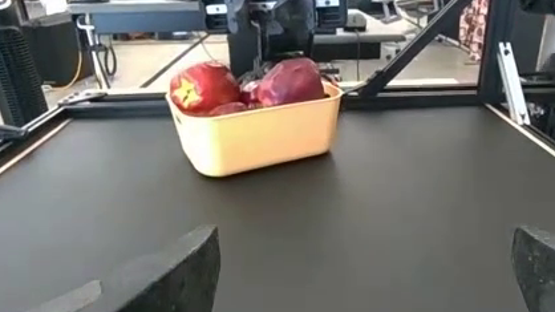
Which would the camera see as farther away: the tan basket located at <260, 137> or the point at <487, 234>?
the tan basket located at <260, 137>
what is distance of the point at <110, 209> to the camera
46.8 cm
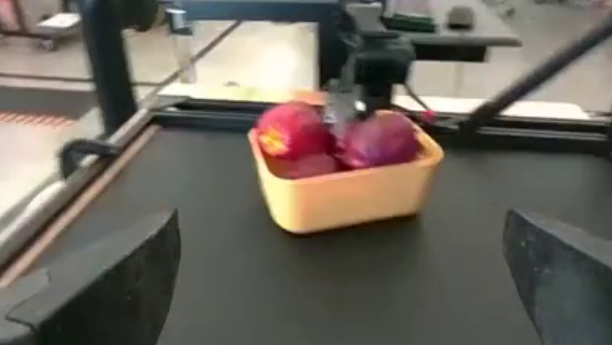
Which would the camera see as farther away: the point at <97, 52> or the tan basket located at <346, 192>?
the point at <97, 52>
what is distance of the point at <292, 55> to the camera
353.0 cm
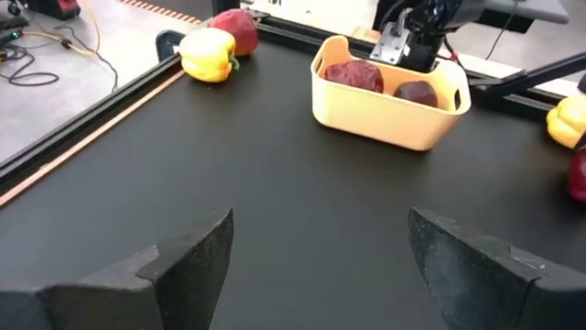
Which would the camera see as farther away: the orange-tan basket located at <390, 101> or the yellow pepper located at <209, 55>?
the yellow pepper
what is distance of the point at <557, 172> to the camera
41.4 cm
